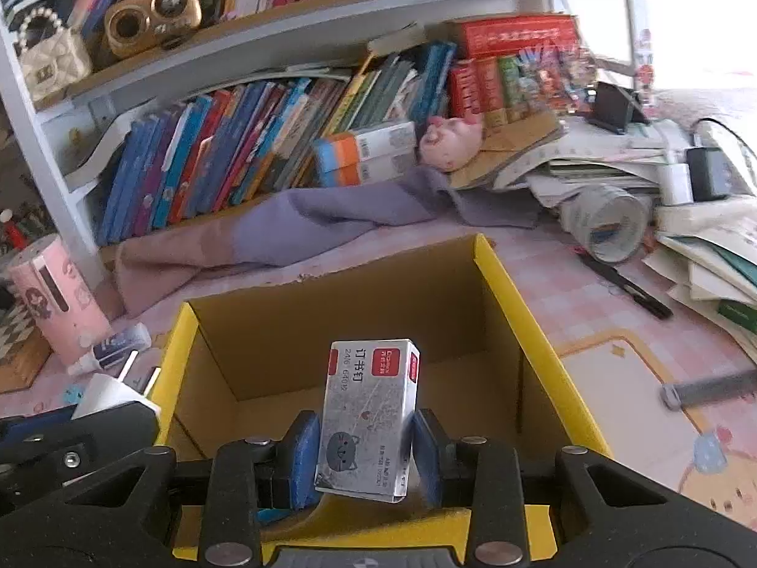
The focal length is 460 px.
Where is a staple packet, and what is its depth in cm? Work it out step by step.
Position in the image: (369, 417)
Edges: (359, 498), (376, 340)
Size in pixels = sqrt((376 - 359)^2 + (498 - 340)^2) = 159 px
Physical size: about 5.1 cm
Distance = focal length * physical size / size in pixels = 460 * 5.1 / 159 = 14.8 cm
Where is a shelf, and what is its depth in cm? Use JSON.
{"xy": [317, 42], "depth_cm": 72.0}
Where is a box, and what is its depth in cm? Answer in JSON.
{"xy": [530, 332], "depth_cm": 24.9}
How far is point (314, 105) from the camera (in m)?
0.647
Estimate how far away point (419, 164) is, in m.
0.640
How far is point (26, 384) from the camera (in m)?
0.498
